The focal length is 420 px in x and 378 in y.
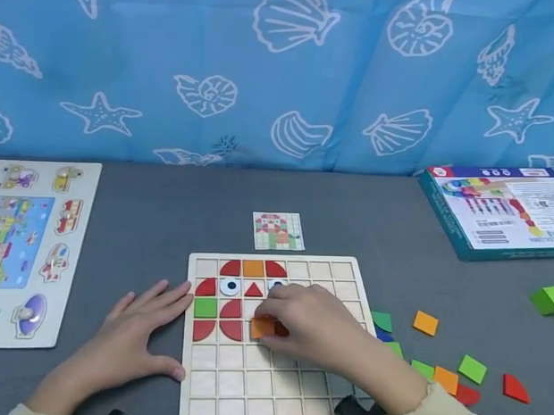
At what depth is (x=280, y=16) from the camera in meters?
0.469

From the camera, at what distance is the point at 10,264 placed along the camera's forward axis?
0.507 metres

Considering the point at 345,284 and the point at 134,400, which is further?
the point at 345,284

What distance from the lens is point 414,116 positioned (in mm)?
609

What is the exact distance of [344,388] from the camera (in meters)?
0.474

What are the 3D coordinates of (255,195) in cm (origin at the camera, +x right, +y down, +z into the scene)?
(-3.3, -2.0, 64.4)

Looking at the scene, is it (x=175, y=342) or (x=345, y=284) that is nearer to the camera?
(x=175, y=342)

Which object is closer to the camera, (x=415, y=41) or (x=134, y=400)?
(x=134, y=400)

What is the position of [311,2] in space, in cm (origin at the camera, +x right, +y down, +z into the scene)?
(3.9, -25.4, 46.0)

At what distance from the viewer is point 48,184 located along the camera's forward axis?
59.2 cm

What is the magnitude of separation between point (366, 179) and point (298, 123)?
170 mm

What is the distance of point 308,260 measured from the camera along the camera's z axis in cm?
57.4

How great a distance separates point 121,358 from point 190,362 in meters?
0.084

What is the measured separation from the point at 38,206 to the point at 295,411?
434 millimetres

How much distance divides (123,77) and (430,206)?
1.623ft

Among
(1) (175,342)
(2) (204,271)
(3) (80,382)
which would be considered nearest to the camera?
(3) (80,382)

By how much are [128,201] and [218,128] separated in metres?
0.178

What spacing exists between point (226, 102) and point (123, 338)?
0.355m

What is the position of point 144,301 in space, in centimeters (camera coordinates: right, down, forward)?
(-15.3, 12.0, 48.7)

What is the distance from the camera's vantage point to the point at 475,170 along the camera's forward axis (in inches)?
28.02

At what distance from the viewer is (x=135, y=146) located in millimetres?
635

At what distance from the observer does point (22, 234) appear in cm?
53.5

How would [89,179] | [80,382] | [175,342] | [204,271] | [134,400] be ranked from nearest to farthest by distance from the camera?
[80,382] < [134,400] < [175,342] < [204,271] < [89,179]
